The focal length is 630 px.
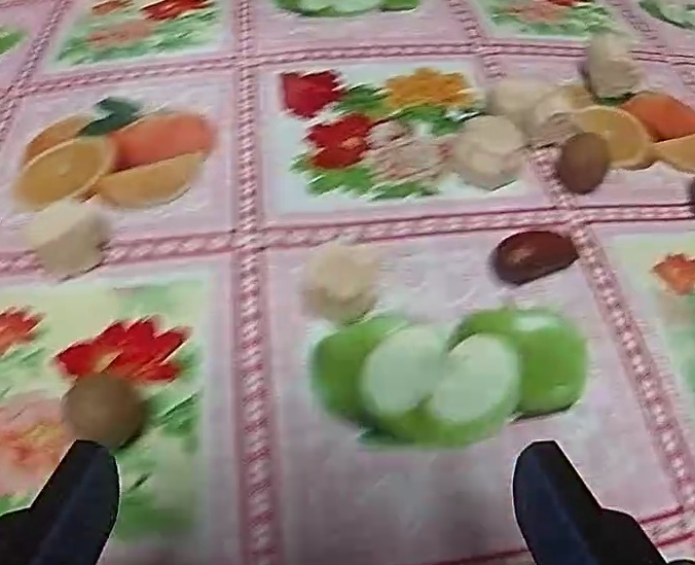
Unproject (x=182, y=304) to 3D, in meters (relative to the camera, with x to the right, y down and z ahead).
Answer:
(-0.053, 0.007, 0.199)

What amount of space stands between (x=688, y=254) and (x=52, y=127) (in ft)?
0.900

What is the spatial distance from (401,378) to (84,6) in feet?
1.023

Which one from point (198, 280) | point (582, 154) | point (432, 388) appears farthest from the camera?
point (582, 154)

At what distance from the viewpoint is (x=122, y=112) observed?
266 mm

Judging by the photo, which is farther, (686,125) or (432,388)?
(686,125)

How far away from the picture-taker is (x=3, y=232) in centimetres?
21.8

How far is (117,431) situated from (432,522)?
8.6 cm

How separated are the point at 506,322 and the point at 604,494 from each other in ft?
0.207

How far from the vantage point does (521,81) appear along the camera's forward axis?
0.858 feet

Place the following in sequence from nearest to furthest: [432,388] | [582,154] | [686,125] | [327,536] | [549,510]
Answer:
[549,510] → [327,536] → [432,388] → [582,154] → [686,125]

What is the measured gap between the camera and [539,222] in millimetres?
226

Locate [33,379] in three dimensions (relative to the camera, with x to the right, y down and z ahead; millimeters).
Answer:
(-97, 30, 178)

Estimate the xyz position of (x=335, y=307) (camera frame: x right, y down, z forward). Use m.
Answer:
(-0.004, 0.007, 0.189)

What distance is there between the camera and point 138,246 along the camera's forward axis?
0.705 ft

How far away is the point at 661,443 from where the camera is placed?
0.552 feet

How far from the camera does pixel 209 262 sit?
0.689 feet

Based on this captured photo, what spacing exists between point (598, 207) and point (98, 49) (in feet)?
0.852

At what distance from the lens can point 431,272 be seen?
8.26 inches

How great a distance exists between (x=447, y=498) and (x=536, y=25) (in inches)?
10.76

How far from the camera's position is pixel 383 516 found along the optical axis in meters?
0.155

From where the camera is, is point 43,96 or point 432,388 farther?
point 43,96

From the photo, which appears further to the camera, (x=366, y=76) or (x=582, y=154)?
(x=366, y=76)
